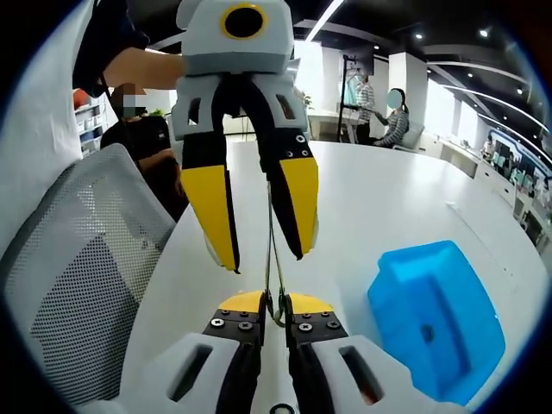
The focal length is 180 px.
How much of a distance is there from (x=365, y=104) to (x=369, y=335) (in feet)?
6.69

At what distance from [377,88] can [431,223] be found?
176.54 inches

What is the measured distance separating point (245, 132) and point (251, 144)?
11.923 feet

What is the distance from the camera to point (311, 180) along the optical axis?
0.09 meters

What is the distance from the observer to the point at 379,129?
3446mm

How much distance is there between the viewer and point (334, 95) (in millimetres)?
3246

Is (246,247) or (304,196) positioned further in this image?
(246,247)

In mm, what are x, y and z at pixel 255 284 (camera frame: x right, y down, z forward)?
(-22, 73, 171)

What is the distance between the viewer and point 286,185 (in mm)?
88

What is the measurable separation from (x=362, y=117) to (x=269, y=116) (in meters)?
2.28

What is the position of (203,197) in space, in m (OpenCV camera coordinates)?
(-0.032, -0.006, 0.075)

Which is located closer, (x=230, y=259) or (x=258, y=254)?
(x=230, y=259)

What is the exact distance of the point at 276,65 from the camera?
0.10 m

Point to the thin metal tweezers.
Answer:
[273, 260]

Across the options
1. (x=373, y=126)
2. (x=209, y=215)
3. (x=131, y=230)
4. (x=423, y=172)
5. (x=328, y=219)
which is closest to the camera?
(x=209, y=215)

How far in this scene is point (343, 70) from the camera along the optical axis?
1356mm

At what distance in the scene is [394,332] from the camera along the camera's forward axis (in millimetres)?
98

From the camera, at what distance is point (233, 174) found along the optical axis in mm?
391

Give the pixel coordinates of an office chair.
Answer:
[77,285]
